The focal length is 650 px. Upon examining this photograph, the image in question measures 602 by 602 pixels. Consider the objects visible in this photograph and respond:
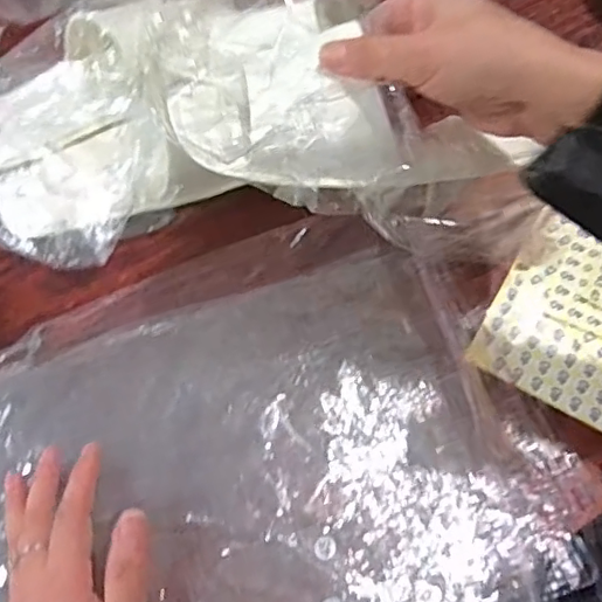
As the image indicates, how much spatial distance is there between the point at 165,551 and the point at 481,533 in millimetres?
191

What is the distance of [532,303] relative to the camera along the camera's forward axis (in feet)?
1.551

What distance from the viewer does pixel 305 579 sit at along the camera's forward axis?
0.399 m

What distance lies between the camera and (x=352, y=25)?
368 mm

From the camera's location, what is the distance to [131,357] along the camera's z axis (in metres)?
0.460

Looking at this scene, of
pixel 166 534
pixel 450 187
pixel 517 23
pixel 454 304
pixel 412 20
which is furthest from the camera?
pixel 454 304

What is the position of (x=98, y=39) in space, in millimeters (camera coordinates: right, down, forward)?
(-165, -216, 539)

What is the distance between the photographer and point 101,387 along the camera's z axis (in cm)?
45.5

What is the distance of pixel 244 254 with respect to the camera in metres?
0.485

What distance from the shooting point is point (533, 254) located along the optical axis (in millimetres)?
489

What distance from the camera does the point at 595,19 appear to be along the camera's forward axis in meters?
0.603

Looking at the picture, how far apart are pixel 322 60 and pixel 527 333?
0.243 m

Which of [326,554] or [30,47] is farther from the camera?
[30,47]

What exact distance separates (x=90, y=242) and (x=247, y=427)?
0.181m

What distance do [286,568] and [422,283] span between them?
0.684 feet

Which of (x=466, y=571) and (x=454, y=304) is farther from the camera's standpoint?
(x=454, y=304)

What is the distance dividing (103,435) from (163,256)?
136 millimetres

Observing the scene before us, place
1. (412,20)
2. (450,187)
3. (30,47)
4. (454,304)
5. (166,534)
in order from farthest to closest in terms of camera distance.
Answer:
(30,47) > (454,304) > (166,534) > (450,187) > (412,20)

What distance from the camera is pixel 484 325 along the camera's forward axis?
465 mm

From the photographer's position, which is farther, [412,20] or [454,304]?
[454,304]

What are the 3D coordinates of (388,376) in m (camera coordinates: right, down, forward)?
(0.061, 0.052, 0.450)

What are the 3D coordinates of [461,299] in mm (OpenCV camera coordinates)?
(118, -1, 472)

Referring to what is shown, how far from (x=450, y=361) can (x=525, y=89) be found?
204mm
